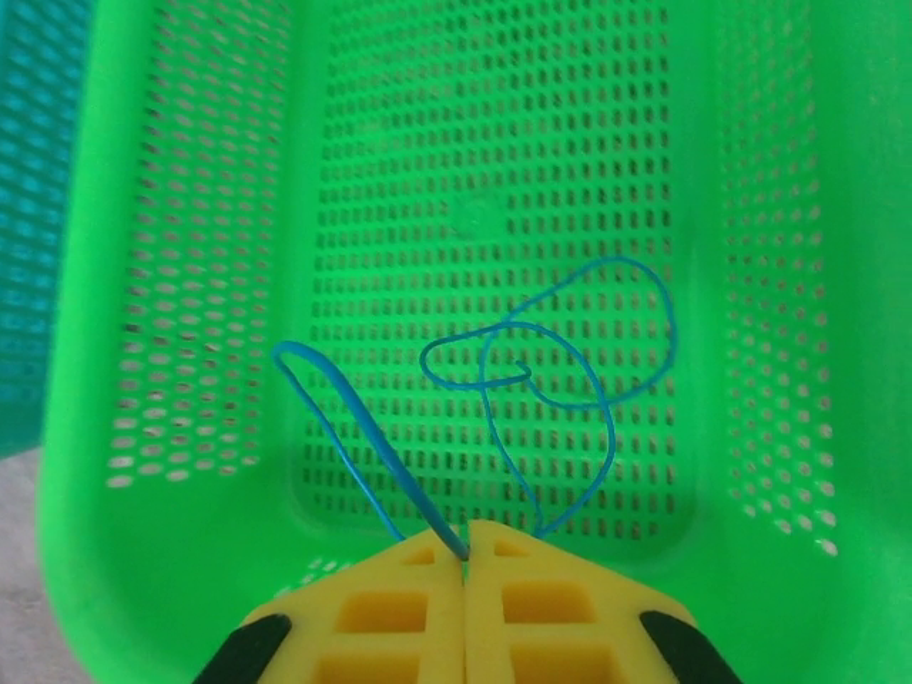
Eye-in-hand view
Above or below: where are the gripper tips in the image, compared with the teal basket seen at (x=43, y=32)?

Below.

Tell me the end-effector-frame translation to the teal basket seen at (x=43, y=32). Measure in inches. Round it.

7 in left, 4 in up, 8 in forward.

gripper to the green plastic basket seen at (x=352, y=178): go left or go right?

Left.

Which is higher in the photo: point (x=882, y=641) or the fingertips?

The fingertips.

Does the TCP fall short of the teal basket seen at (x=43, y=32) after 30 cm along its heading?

No.

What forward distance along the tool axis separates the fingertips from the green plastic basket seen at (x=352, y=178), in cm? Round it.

22 cm.

